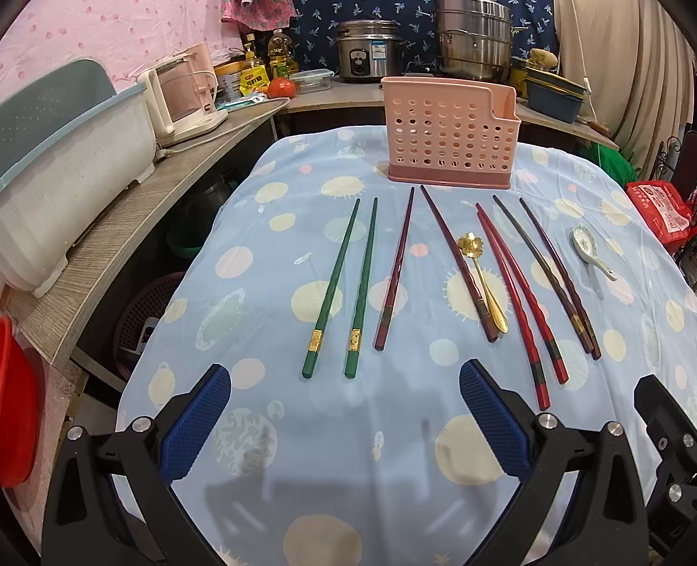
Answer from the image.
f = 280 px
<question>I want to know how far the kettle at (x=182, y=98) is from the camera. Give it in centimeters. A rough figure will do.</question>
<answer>about 54 centimeters</answer>
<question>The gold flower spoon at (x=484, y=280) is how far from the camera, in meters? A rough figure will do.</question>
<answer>about 0.25 meters</answer>
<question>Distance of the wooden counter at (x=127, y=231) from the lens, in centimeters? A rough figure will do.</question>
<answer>about 28 centimeters</answer>
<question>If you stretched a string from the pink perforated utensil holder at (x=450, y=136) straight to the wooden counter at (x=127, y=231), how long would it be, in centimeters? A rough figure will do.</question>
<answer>about 44 centimeters</answer>
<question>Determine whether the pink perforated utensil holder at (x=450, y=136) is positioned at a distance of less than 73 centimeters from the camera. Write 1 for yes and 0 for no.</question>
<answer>1</answer>
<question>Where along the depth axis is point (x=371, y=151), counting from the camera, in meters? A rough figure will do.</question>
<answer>about 0.46 meters</answer>
